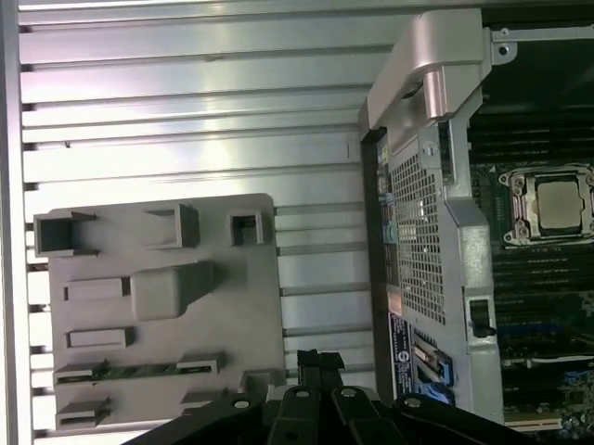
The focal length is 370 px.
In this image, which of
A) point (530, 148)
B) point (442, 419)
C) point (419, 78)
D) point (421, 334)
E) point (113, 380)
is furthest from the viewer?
point (530, 148)

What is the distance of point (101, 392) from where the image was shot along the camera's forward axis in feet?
1.126

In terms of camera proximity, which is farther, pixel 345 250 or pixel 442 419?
pixel 345 250

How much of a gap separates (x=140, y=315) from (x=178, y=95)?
0.239 m

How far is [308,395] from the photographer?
0.118 m

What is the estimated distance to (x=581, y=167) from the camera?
0.348 meters

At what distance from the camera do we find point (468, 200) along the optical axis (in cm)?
20.8

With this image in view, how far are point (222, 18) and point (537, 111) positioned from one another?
1.059 ft

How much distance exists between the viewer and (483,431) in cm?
10.0

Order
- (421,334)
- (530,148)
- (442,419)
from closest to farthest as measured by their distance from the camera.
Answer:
1. (442,419)
2. (421,334)
3. (530,148)

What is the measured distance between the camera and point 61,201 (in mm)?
357

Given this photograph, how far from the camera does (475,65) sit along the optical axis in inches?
7.89

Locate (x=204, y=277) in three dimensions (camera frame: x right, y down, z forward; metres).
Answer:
(-0.078, 0.043, 0.316)

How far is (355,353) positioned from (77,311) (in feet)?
0.881

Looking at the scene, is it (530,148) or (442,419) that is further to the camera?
(530,148)

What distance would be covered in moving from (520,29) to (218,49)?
0.885 ft

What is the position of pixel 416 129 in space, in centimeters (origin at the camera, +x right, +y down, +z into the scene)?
(7.9, -6.5, 24.1)

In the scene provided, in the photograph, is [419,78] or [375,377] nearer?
[419,78]

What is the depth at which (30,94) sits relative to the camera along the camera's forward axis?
1.185 ft

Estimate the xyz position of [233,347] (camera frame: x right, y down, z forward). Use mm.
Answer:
(-59, 113, 349)

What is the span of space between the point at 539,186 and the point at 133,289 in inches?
14.01

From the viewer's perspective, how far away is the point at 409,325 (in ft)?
1.112

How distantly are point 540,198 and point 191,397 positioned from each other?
1.225 feet
